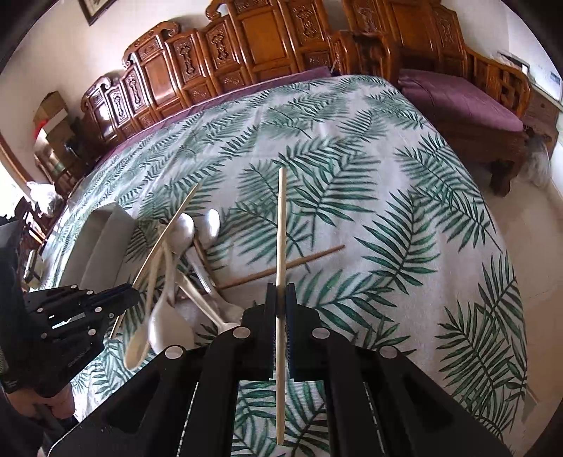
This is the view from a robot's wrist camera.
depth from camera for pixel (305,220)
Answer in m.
0.218
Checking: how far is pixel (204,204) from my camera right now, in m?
0.278
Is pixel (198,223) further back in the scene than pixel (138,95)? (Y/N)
N
